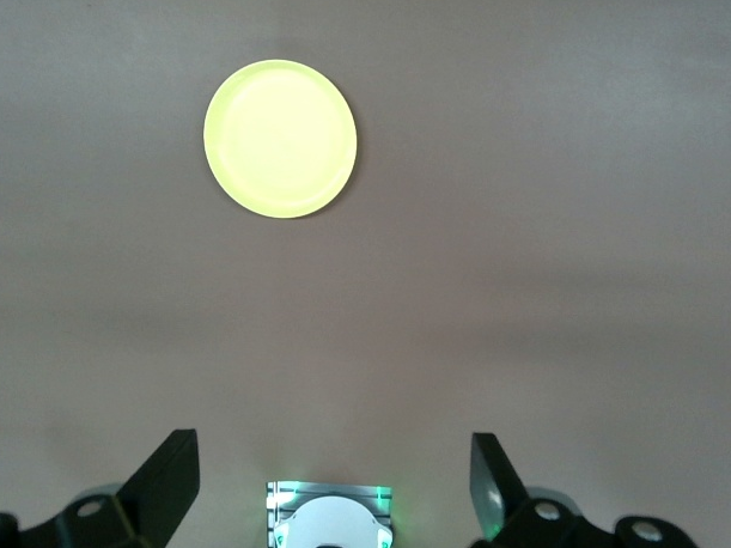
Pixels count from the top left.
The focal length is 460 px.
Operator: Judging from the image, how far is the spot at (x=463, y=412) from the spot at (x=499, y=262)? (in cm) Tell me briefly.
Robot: It comes to 22.7 centimetres.
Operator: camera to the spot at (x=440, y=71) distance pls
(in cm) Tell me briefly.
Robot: Maybe 55.1 centimetres.
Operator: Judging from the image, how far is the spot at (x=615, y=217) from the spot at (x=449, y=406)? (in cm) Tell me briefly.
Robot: Approximately 34.2 centimetres.
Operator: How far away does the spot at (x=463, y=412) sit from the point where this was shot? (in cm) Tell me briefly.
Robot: Roughly 67.1 centimetres.
